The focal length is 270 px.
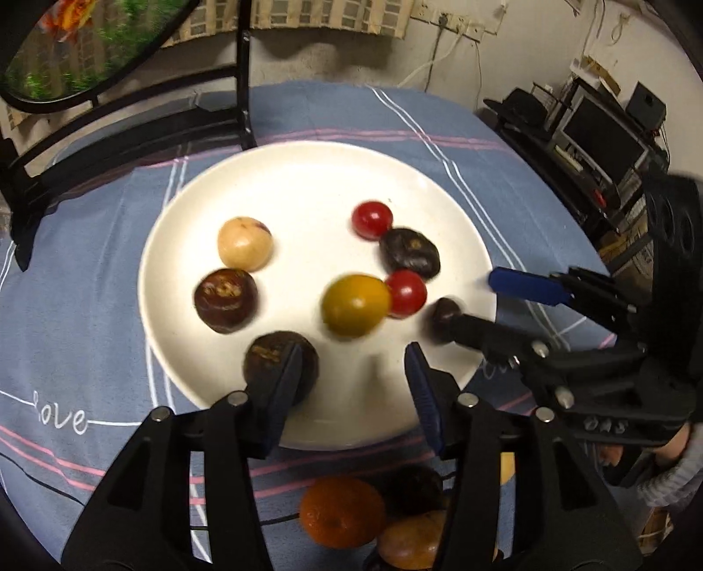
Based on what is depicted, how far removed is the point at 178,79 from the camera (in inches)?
6.75

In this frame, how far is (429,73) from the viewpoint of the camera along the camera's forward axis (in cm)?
78.8

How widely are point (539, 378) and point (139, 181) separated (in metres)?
0.375

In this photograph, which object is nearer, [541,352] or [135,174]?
[541,352]

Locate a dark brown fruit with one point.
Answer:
(273, 356)

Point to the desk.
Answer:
[88,308]

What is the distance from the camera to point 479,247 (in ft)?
0.657

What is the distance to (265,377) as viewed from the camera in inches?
3.61

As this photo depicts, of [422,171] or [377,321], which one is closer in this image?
[377,321]

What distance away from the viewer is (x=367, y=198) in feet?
0.808

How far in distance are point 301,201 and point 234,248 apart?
8.5 centimetres

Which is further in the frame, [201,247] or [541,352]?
[201,247]

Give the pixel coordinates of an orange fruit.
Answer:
(343, 512)

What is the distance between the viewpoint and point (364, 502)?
0.318ft

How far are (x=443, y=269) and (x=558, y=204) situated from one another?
0.298 metres

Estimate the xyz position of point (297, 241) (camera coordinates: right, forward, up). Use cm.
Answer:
(-4.2, 20.7, 2.9)

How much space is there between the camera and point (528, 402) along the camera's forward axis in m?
0.162

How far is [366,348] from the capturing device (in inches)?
6.71

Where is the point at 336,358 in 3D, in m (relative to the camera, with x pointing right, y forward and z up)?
(-0.009, 0.164, -0.050)

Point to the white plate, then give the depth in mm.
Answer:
[308, 176], 237 mm

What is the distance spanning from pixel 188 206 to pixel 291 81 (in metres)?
0.354
